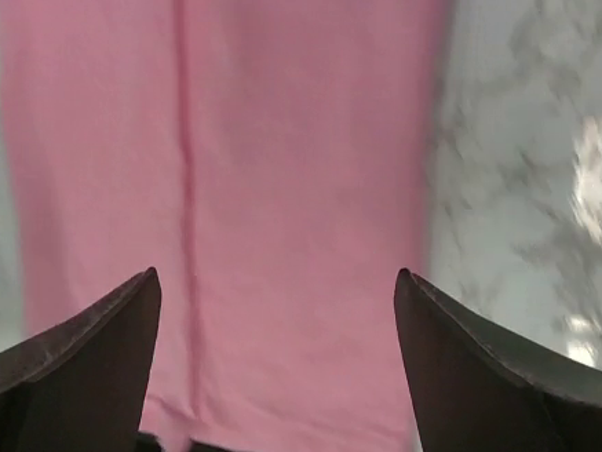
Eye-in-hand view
1. How far away from the viewer does the surface at column 310, row 168 sit? I need it in cm.
24.1 centimetres
2. How far would I have to move to get from the surface at column 531, row 379 to the surface at column 292, row 54 in a straight line? I need it in cm.
18.4 centimetres
3. From this vantage point, how far off is the surface at column 130, row 153? I need it in cm.
27.4 centimetres
4. How far does the camera sit from the surface at column 531, row 379? I need it in cm.
7.8 centimetres
5. Depth to the surface at column 292, row 54, please. I need it in cm.
23.1 centimetres
6. When you look at this picture and think about how far things are from the camera, which would you say is nearer, the surface at column 540, row 123 or the surface at column 177, row 296?
the surface at column 540, row 123
7. The surface at column 562, row 396 is how far from the camera? I need it in cm.
6.9 centimetres
